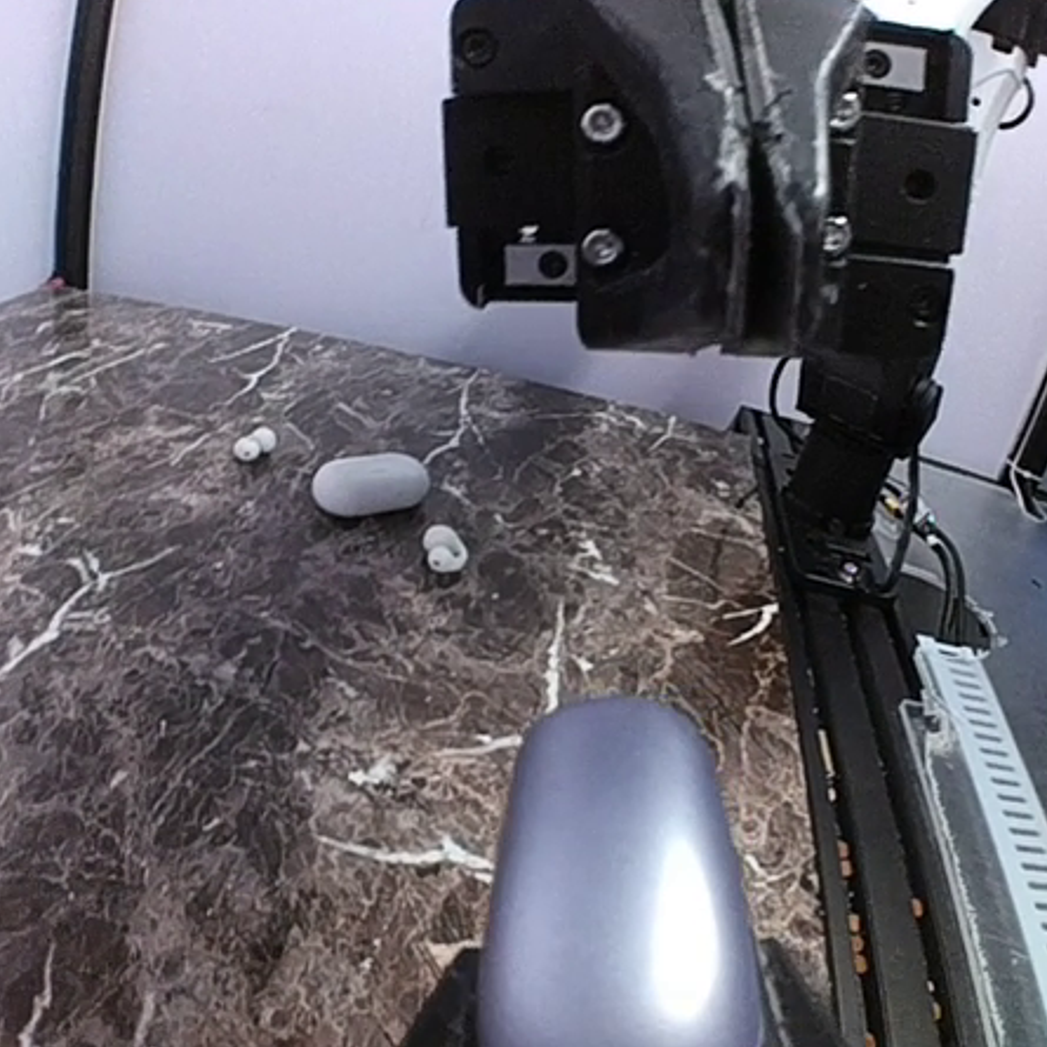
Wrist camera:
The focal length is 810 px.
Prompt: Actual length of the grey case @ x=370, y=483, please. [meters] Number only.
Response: 0.067

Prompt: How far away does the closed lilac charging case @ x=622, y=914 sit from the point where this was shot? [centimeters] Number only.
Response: 7.7

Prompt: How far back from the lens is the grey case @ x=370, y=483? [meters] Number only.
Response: 0.421

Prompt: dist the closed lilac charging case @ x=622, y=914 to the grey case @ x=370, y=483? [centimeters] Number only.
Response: 37.3

